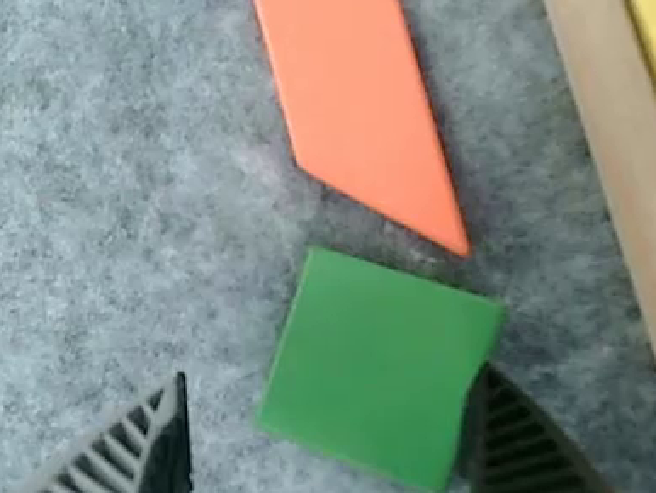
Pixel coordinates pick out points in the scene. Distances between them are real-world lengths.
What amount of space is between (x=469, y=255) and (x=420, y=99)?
0.097 feet

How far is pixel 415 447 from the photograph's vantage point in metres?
0.133

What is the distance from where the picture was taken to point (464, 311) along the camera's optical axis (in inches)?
5.25

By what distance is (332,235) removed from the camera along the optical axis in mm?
148

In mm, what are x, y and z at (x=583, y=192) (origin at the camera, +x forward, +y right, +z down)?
(142, 45, -9)

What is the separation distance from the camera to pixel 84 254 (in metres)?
0.158

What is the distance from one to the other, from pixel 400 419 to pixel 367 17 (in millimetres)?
72

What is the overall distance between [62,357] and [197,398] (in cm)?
3.2

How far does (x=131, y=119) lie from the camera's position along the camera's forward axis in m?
0.158

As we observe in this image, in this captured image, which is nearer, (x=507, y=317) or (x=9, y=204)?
(x=507, y=317)

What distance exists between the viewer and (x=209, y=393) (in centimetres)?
15.0

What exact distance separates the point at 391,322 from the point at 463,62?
5.1 cm

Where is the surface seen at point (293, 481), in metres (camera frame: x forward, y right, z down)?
(0.145, -0.007, 0.045)

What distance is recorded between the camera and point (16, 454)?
15.7 cm

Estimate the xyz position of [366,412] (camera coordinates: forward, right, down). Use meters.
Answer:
(0.135, 0.007, 0.029)

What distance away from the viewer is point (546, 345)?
0.140 meters

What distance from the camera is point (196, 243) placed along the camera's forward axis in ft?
0.503

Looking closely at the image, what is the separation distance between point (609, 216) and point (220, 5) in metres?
0.085

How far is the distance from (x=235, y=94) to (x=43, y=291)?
58mm

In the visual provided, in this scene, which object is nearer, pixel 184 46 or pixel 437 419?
pixel 437 419
